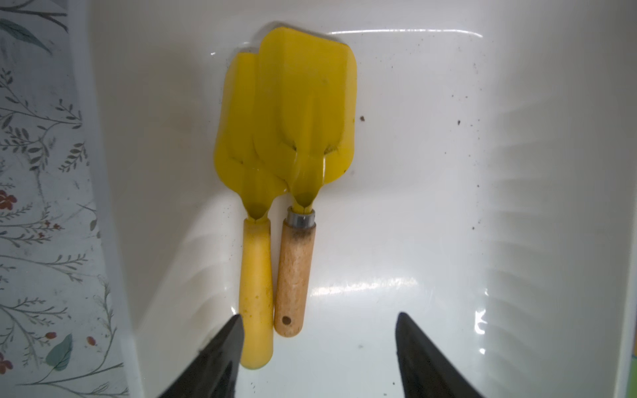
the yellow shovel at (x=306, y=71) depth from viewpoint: 129 millimetres
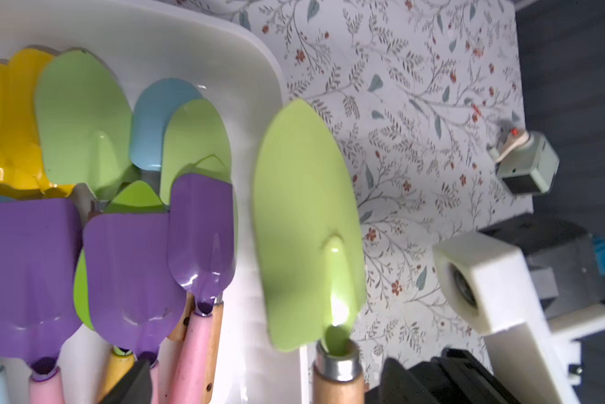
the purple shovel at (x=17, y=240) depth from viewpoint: 185 millimetres
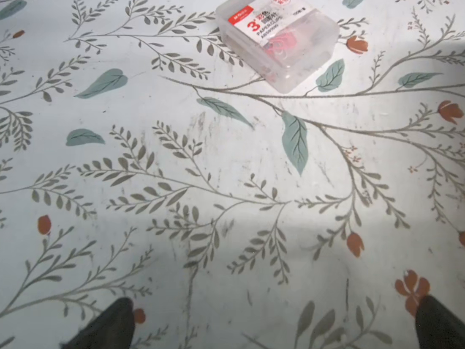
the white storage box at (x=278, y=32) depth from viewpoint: 169 millimetres
